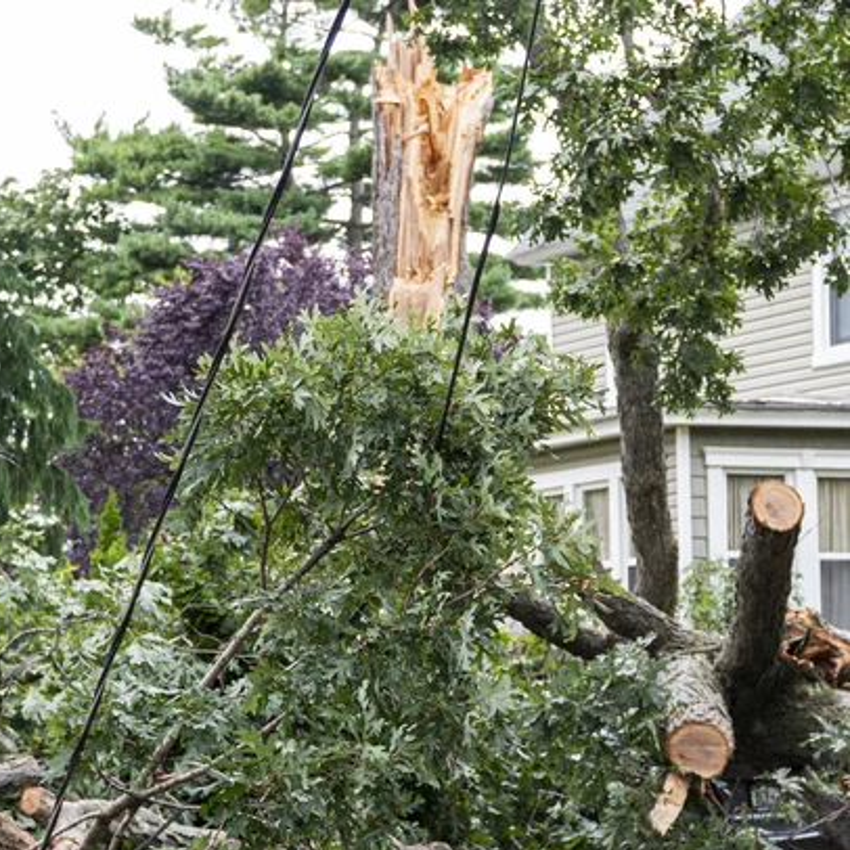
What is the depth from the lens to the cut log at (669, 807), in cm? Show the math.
Edges: (683, 775), (655, 832)
Real size across the line of sight ≈ 24.0 cm
Size in pixels = √((683 − 655)² + (832 − 775)²) = 64 px
Focal length ≈ 3500 px
Distance from the camera = focal length × real size ÷ size in pixels = 3500 × 24.0 ÷ 64 = 1312.5 cm
